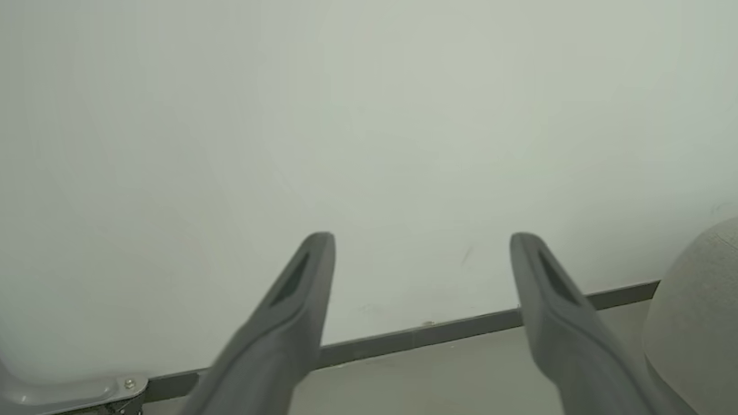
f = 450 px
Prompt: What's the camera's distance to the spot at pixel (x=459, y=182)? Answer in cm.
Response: About 74.1 centimetres

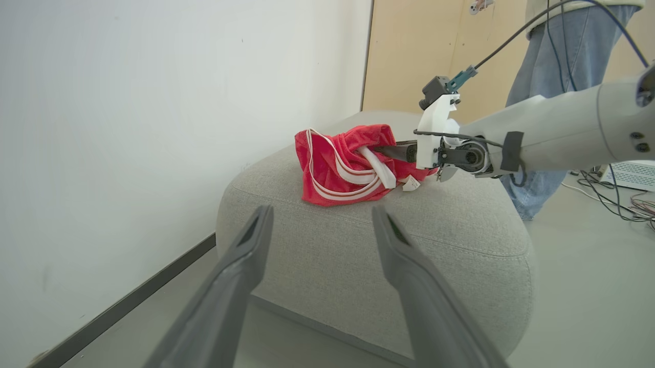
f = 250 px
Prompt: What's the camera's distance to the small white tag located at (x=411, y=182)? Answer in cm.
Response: About 40.9 centimetres

